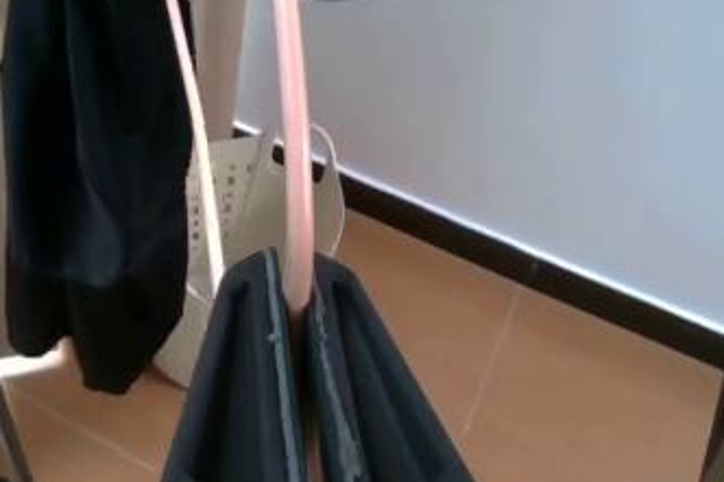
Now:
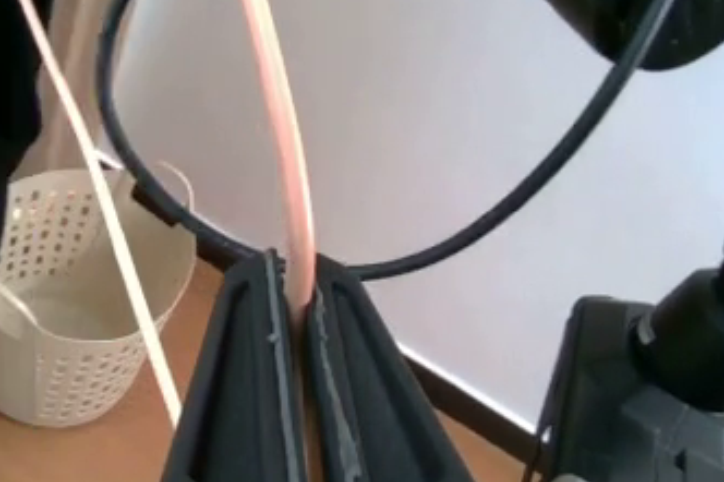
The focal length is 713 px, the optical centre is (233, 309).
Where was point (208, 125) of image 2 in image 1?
[341, 72]
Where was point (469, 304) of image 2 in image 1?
[657, 212]
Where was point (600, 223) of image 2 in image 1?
out of view
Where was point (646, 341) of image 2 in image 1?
out of view
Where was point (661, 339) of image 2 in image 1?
out of view
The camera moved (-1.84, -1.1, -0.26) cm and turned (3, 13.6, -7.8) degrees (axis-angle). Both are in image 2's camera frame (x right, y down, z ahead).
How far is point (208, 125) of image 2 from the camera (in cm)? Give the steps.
Same point in image 1: (341, 72)
Lens distortion: small
With the camera's turn undone = (341, 72) rotated by (-3, -13.6, 7.8) degrees = (199, 120)
Shift in x = 199 − 208 = -9 px, too small to triangulate
Depth ≈ 156.8 cm
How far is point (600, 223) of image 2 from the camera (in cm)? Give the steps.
Same point in image 1: out of view, so can't triangulate
Depth ≈ 127.3 cm
